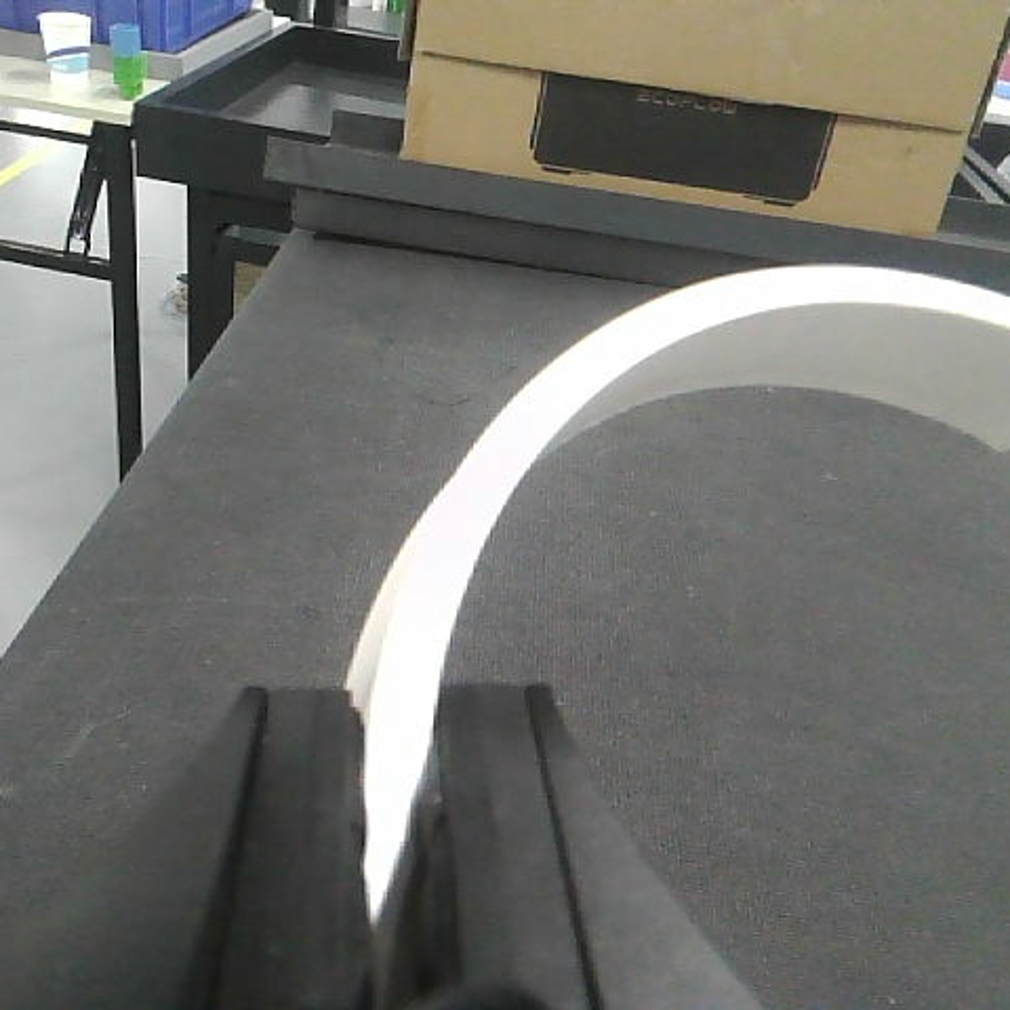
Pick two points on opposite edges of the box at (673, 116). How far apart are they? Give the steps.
Physical size ≈ 47.9 cm
Edges: (407, 116), (975, 116)
Size in the image = 975 - 407 = 568 px
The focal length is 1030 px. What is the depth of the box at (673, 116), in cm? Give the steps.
Distance = focal length * physical size / size in the image = 1030 * 47.9 / 568 = 86.9 cm
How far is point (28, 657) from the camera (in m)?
0.499
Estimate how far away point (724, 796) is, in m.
0.457
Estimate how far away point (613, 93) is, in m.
0.914
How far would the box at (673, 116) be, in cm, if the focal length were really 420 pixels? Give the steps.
Distance = focal length * physical size / size in the image = 420 * 47.9 / 568 = 35.4 cm
